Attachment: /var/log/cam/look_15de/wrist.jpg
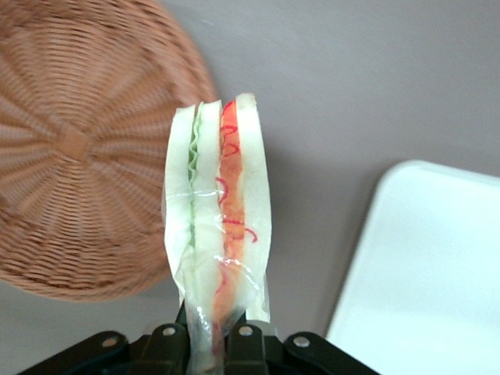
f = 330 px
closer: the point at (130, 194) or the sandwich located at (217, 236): sandwich located at (217, 236)
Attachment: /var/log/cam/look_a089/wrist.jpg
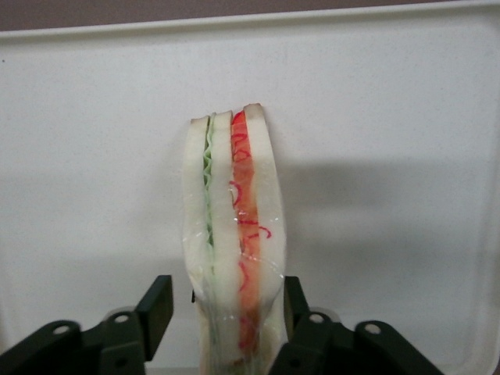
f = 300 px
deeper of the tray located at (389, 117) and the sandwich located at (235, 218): tray
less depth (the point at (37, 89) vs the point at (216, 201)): point at (216, 201)
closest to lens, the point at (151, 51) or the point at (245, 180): point at (245, 180)
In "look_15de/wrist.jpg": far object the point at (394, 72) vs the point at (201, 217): point at (394, 72)
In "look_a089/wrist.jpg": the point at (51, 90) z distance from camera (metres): 0.195
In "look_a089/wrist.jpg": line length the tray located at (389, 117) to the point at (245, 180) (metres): 0.107
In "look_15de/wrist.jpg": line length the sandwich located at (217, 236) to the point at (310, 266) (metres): 0.238
